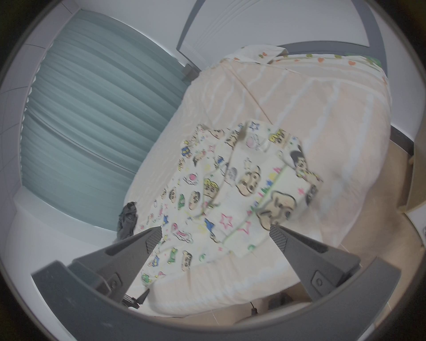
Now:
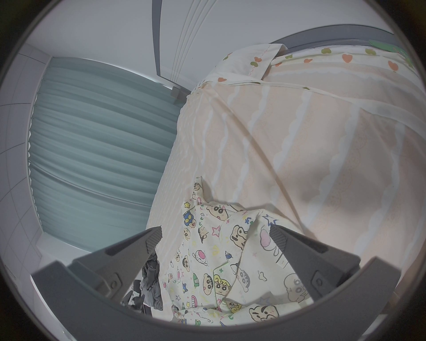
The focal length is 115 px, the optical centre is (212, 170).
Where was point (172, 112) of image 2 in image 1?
[178, 88]
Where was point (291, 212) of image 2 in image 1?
[268, 121]
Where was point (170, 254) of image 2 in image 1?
[156, 195]
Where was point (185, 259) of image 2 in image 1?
[172, 191]
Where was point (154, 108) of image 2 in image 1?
[163, 80]
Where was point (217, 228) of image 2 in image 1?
[213, 146]
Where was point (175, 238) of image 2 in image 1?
[164, 180]
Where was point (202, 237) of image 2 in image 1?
[196, 161]
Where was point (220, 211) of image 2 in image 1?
[219, 131]
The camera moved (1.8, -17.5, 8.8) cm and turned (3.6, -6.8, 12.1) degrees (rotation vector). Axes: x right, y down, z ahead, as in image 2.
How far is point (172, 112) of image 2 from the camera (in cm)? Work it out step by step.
In image 1: (178, 88)
Lens distortion: too large to triangulate
Estimated depth ≈ 137.6 cm
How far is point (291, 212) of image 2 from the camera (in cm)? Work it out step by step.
In image 1: (268, 121)
Lens distortion: too large to triangulate
Estimated depth ≈ 12.7 cm
